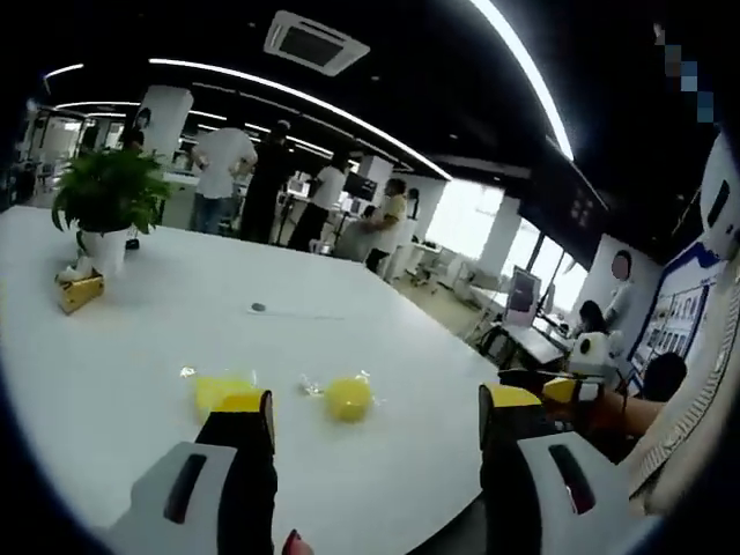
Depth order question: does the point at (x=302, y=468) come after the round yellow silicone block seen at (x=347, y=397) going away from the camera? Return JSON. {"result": false}
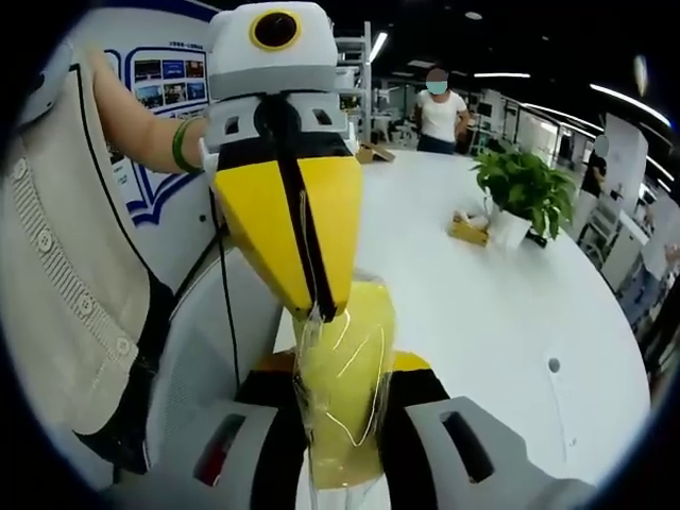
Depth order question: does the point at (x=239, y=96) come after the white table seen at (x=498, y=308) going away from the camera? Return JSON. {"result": false}
